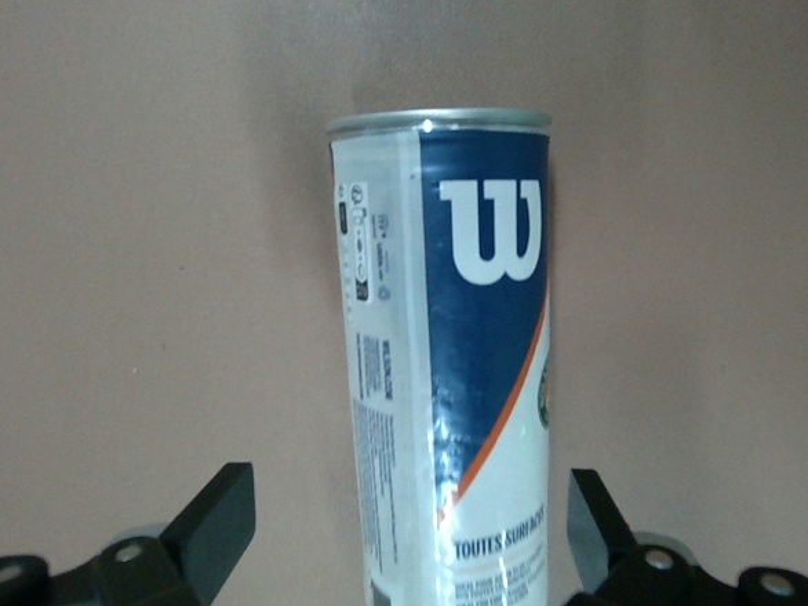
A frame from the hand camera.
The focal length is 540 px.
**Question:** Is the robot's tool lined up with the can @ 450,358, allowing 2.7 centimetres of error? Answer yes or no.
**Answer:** no

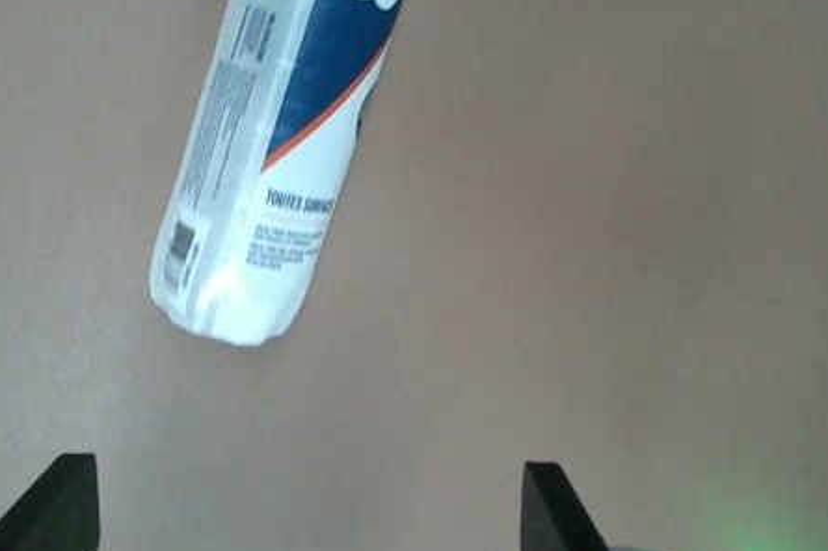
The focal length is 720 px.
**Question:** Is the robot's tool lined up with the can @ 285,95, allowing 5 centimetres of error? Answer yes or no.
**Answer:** no

